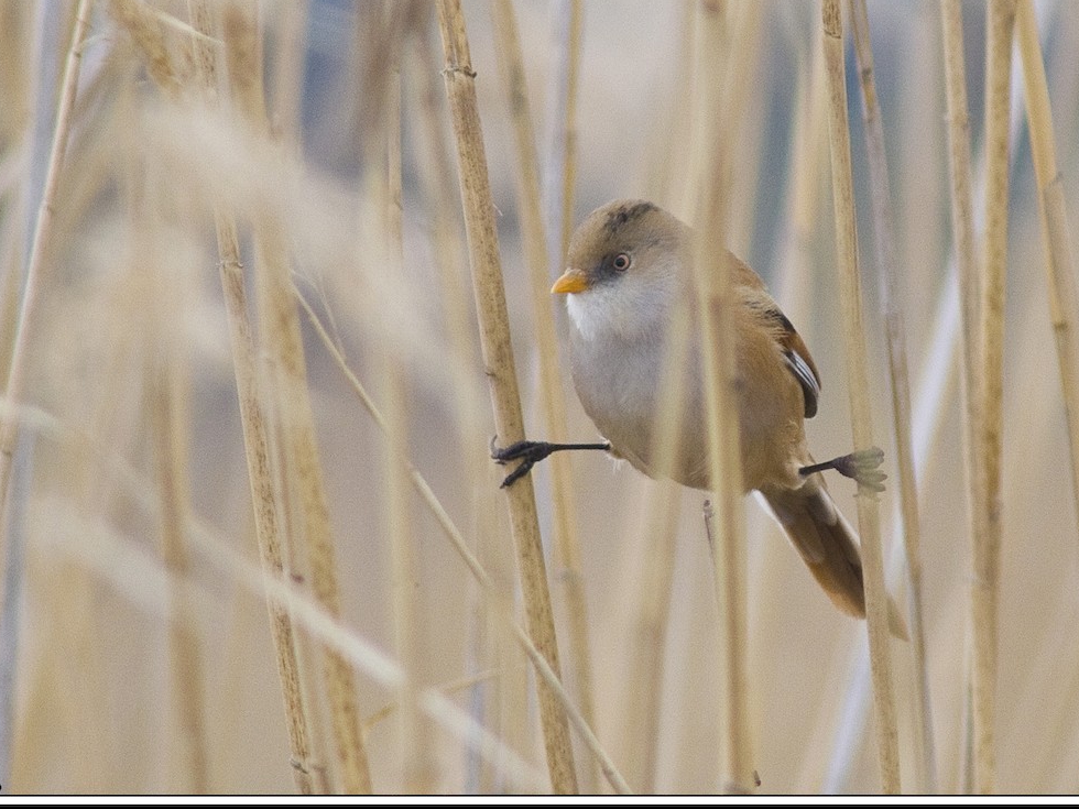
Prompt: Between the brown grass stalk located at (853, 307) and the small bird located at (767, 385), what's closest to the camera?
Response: brown grass stalk

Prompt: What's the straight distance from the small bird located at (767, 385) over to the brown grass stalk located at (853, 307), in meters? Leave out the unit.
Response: 0.107

